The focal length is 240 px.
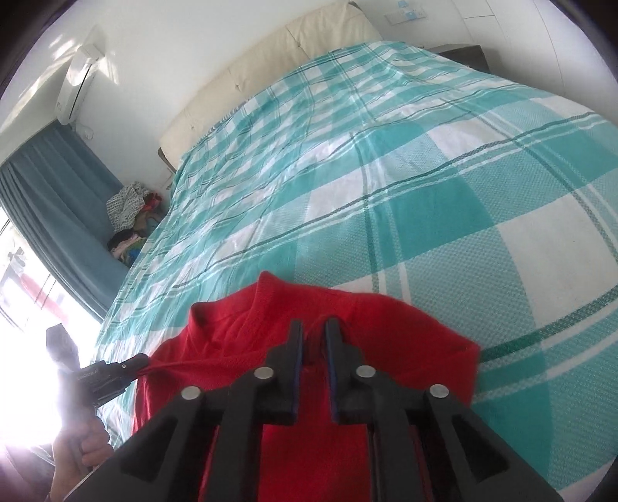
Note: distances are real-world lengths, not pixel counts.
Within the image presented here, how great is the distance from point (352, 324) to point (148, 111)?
2070 mm

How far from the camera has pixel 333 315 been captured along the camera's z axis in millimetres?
135

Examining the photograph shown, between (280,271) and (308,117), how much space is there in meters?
0.66

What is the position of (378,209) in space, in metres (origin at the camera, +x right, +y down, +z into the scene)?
(0.059, -0.051, 0.202)

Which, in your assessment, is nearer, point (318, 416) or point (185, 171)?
point (318, 416)

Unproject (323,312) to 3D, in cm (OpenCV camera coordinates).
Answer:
(0.7, 3.0, 15.6)

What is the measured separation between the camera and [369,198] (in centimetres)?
22.0

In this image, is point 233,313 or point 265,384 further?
point 233,313

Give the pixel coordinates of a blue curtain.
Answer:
(50, 201)

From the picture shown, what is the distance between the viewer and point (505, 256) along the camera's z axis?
106mm

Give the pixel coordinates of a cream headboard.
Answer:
(290,50)

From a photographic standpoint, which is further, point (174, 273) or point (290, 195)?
point (174, 273)

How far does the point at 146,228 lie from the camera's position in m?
1.77

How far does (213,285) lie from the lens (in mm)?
299

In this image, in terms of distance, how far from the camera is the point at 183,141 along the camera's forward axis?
4.149 feet

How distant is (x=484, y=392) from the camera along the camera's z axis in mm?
81

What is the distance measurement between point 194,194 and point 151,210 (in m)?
1.18

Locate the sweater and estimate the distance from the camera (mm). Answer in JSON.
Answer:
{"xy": [386, 321], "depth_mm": 124}

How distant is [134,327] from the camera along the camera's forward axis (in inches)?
17.97

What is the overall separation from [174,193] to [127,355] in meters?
1.29
